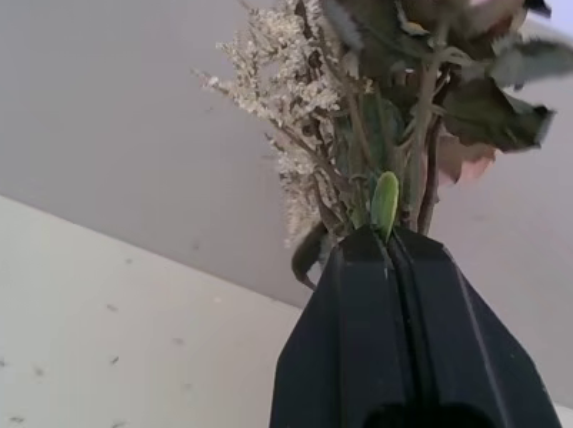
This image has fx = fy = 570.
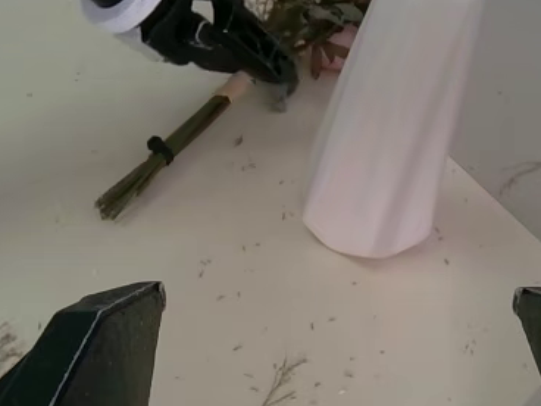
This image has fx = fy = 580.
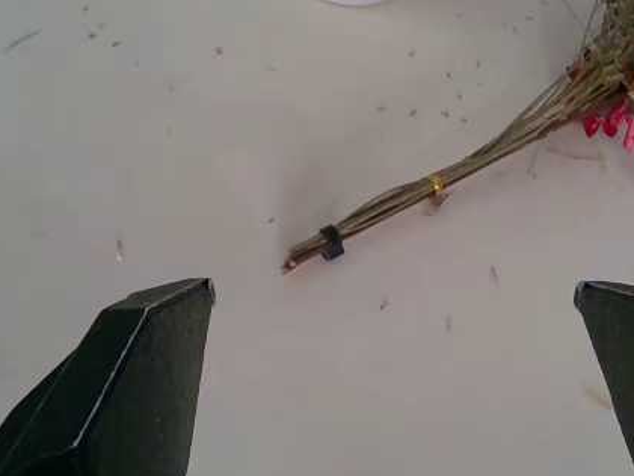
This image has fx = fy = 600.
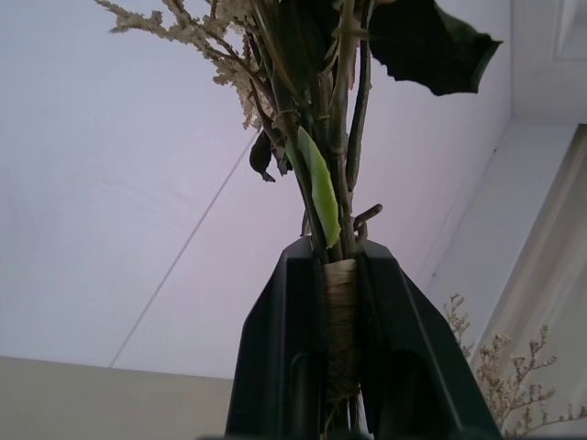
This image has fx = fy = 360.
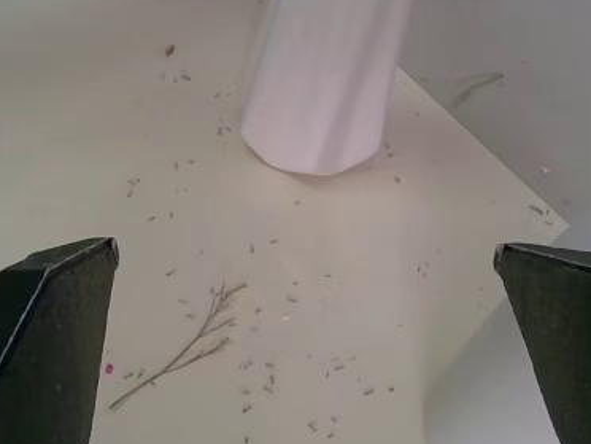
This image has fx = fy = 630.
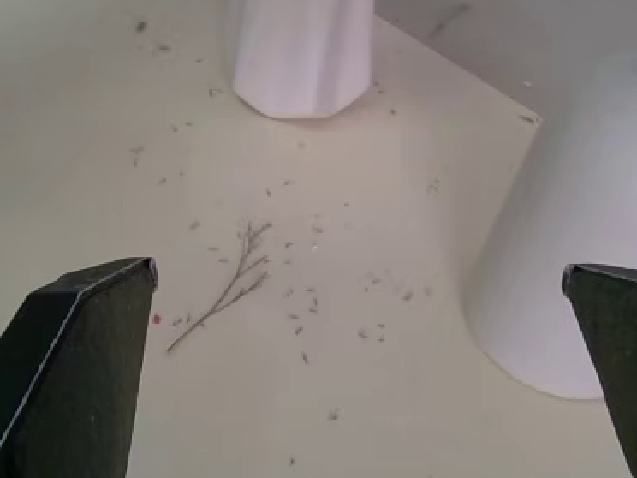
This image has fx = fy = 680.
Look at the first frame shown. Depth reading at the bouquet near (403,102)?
0.115 m.
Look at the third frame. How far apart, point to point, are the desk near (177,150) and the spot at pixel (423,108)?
0.113 m.
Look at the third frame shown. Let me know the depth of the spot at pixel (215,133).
0.233 m.
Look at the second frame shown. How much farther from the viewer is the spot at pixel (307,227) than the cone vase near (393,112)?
0.059 m.
